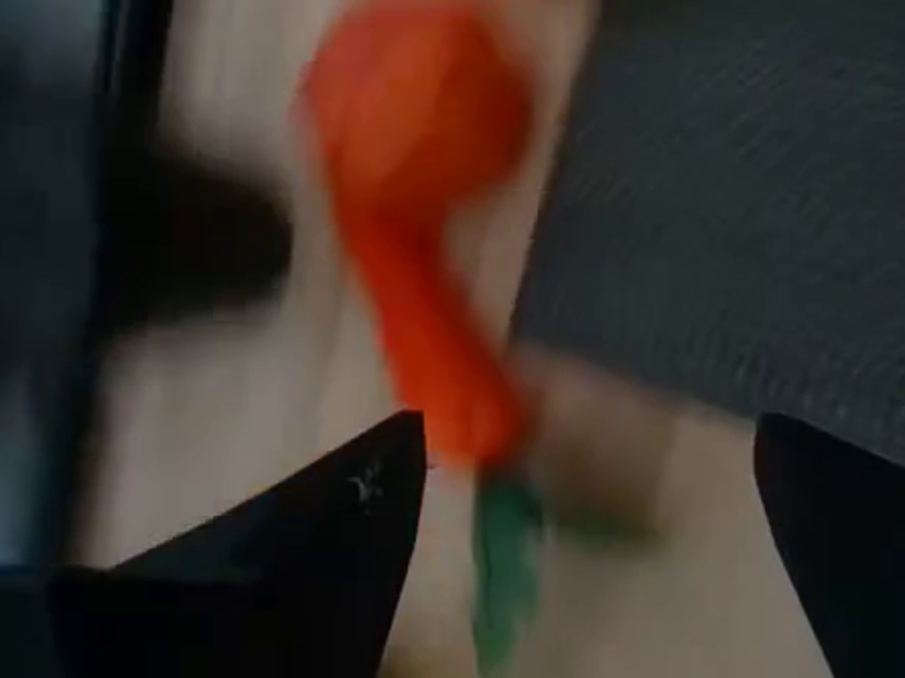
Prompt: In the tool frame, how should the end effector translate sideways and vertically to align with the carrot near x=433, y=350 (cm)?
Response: The sideways and vertical offset from the gripper's axis to the carrot near x=433, y=350 is 4.8 cm left and 2.7 cm down.

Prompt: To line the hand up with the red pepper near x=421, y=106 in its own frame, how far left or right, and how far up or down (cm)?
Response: The gripper should go 4.6 cm left and 5.3 cm up.

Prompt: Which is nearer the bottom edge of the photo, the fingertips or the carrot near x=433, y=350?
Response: The fingertips are nearer the bottom of the photo than the carrot near x=433, y=350.

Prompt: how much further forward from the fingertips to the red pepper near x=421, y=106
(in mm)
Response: Around 106 mm to go.

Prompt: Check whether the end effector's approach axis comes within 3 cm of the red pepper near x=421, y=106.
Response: No

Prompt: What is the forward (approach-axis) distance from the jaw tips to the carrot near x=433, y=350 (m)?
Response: 0.114 m from the fingertips.

